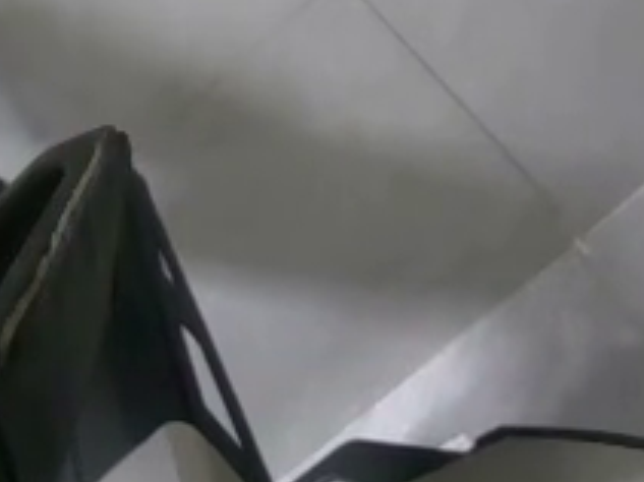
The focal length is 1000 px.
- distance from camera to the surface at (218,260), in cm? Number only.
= 78.3
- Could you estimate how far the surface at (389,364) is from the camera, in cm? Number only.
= 93.1
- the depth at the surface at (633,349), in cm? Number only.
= 81.6
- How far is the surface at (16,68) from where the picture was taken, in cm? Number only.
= 63.1
